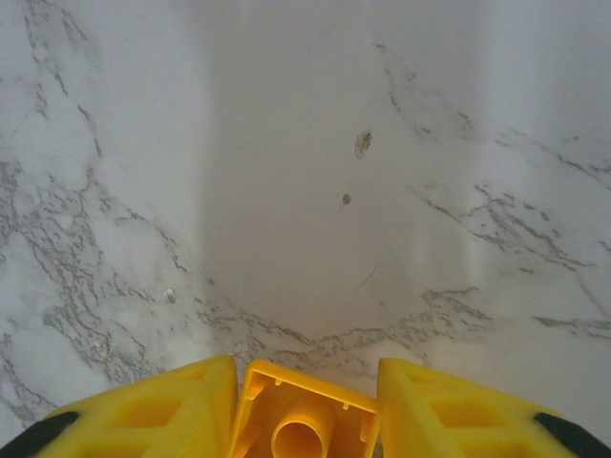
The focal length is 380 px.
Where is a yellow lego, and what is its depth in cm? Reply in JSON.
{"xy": [286, 405], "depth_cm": 9.4}
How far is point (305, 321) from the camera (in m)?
0.107
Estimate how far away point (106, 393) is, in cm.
7.1
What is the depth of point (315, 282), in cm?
10.6
